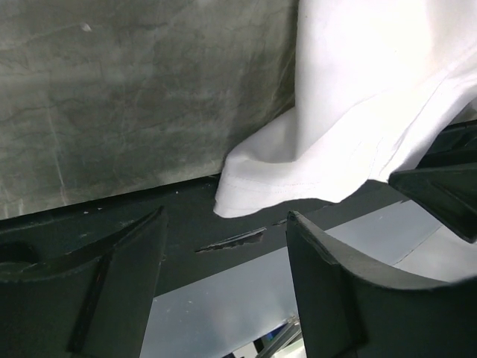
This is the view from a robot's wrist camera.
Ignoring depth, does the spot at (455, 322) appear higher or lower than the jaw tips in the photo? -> The spot at (455, 322) is lower in the photo.
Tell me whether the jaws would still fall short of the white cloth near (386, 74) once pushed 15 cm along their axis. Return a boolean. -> False
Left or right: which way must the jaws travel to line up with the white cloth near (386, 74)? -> The white cloth near (386, 74)? right.
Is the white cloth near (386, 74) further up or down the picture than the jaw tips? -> In the picture, the white cloth near (386, 74) appears further up.
